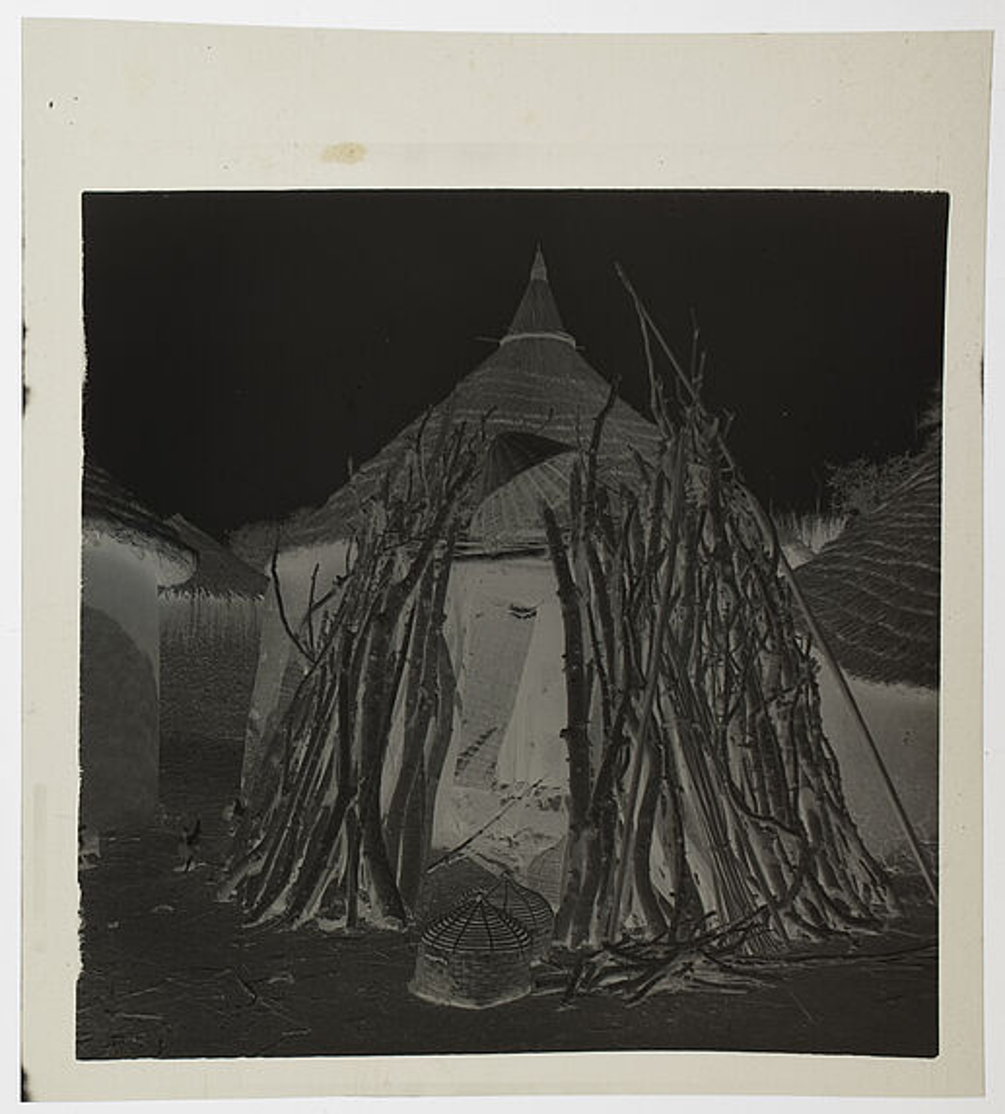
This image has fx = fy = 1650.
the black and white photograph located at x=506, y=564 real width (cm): 6
